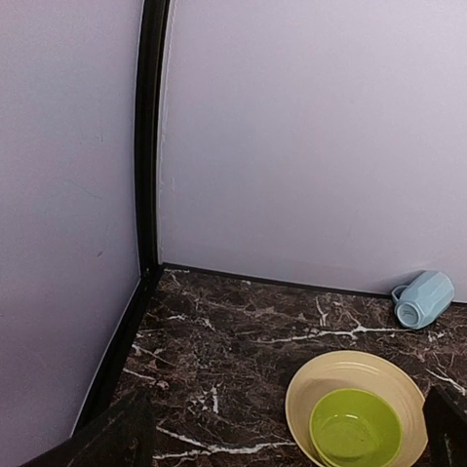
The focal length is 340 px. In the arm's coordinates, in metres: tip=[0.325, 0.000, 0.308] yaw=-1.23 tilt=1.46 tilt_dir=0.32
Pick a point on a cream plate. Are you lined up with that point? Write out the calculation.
Cream plate: pixel (340, 374)
Going straight down, the gripper lands: below the picture
Error right in the picture ≈ 0.132 m
Error up in the picture ≈ 0.230 m
Picture right, in the arm's axes = (cos(yaw), sin(yaw)) = (cos(-1.23), sin(-1.23)) = (0.334, -0.942)
Picture up, in the arm's axes = (-sin(yaw), cos(yaw)) = (0.942, 0.334)
Move = error right · picture right + error up · picture up = 0.132 · (0.334, -0.942) + 0.230 · (0.942, 0.334) = (0.261, -0.048) m
New position = tip + move = (0.325, 0.000) + (0.261, -0.048) = (0.586, -0.048) m
Length of the move = √(0.261² + (-0.048)²) = 0.265 m
Lined up (within 0.02 m)? 0.265 ≥ 0.02, so no
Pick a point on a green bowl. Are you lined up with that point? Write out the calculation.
Green bowl: pixel (355, 429)
Going straight down, the gripper lands: below the picture
Error right in the picture ≈ 0.138 m
Error up in the picture ≈ 0.137 m
Picture right, in the arm's axes = (cos(yaw), sin(yaw)) = (cos(-1.23), sin(-1.23)) = (0.334, -0.942)
Picture up, in the arm's axes = (-sin(yaw), cos(yaw)) = (0.942, 0.334)
Move = error right · picture right + error up · picture up = 0.138 · (0.334, -0.942) + 0.137 · (0.942, 0.334) = (0.175, -0.084) m
New position = tip + move = (0.325, 0.000) + (0.175, -0.084) = (0.500, -0.084) m
Length of the move = √(0.175² + (-0.084)²) = 0.194 m
Lined up (within 0.02 m)? 0.194 ≥ 0.02, so no
